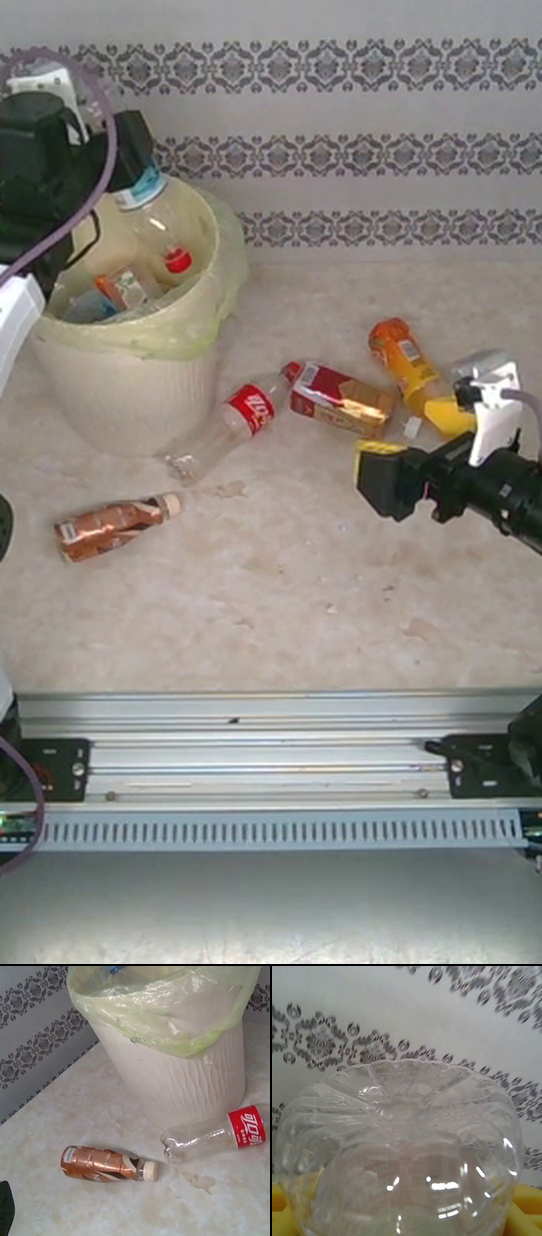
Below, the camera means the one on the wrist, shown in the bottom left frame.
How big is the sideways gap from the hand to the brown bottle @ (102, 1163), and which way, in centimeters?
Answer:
My estimate is 9.5 cm to the left.
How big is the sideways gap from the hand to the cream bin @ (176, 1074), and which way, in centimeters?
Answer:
My estimate is 2.4 cm to the right.
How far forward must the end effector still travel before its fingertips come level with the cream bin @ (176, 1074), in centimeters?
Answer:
About 33.7 cm, forward only.
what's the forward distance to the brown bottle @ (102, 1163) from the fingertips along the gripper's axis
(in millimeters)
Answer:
324 mm ahead.
